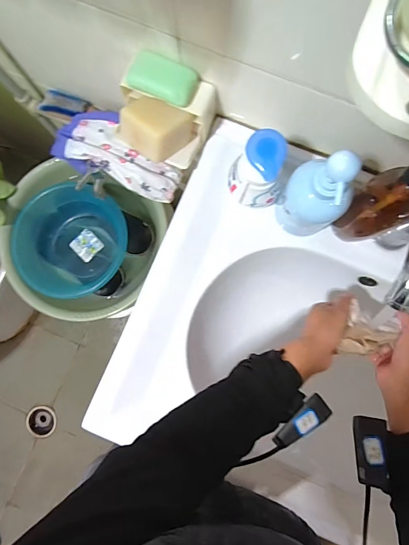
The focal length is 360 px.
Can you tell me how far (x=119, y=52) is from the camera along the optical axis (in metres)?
0.605

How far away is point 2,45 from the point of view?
1.943 ft

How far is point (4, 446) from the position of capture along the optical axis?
1.389 m

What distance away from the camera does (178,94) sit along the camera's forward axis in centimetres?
43.8

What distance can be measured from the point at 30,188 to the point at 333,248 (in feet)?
2.155

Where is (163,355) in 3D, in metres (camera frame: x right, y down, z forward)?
(-0.059, 0.120, 0.514)

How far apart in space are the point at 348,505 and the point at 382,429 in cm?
17.9

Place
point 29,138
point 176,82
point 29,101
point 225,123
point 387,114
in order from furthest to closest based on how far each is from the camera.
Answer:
point 29,138, point 29,101, point 225,123, point 176,82, point 387,114

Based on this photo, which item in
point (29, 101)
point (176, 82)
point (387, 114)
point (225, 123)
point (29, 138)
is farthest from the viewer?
point (29, 138)

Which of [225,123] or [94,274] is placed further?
[94,274]

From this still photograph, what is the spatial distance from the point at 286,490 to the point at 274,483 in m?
0.019

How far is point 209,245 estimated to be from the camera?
0.541 meters

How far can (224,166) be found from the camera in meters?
0.526

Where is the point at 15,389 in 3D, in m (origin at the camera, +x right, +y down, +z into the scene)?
(-0.736, 0.455, 1.400)

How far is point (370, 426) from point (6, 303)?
126.7 cm

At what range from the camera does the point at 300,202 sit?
0.432 meters

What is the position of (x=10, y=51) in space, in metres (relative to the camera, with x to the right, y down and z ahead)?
(-0.328, -0.376, 0.605)

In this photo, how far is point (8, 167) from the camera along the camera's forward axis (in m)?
1.303

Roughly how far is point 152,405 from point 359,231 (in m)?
0.370

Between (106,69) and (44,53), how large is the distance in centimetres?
10.4

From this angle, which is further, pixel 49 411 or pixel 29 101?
pixel 49 411

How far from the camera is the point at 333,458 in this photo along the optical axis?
1.828 ft
